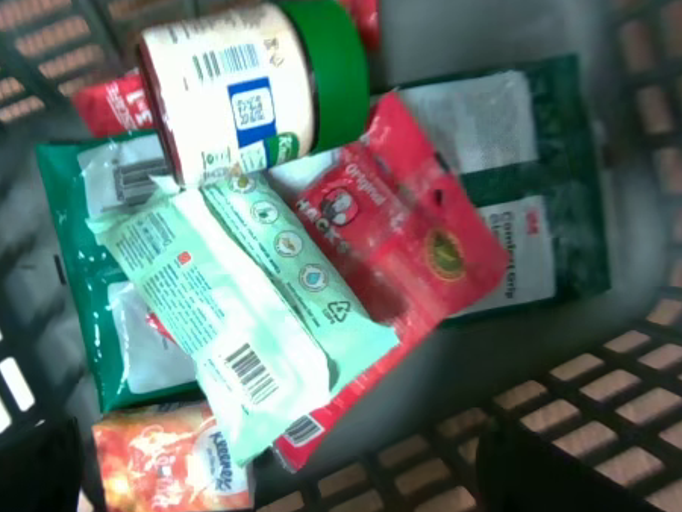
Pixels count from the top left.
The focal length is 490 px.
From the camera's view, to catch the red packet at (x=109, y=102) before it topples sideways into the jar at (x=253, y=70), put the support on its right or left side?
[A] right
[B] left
A
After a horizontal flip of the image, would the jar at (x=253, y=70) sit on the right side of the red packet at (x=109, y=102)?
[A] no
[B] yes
A
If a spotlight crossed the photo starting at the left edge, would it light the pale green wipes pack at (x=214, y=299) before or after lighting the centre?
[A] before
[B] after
A
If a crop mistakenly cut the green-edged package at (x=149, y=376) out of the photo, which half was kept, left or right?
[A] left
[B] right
B
